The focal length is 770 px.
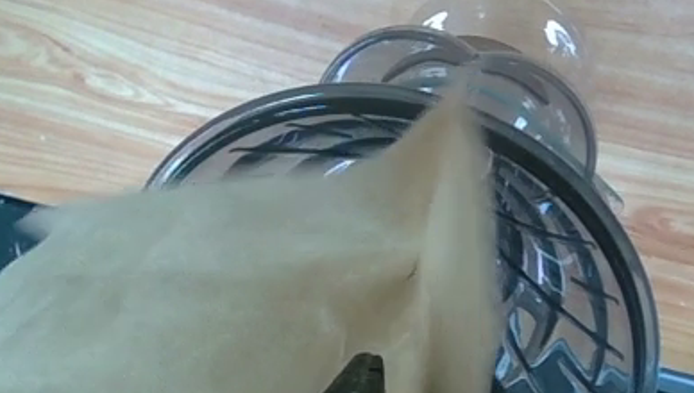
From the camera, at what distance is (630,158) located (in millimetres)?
327

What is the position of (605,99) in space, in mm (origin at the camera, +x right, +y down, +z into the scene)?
(109, -41, 320)

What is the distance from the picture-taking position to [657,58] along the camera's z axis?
0.31m

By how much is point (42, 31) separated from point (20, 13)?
1.2 cm

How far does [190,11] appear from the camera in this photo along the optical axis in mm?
355

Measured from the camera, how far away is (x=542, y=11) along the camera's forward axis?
12.36 inches

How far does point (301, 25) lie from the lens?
34.4 cm

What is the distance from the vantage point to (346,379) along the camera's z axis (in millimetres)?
120

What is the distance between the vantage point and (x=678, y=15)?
30.0 cm

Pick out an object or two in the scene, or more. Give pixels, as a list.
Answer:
- clear ribbed glass dripper (569, 284)
- brown paper coffee filter (186, 331)

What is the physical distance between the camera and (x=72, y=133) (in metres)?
0.40

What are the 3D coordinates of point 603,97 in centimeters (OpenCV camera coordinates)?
(10.9, -4.2, 32.0)
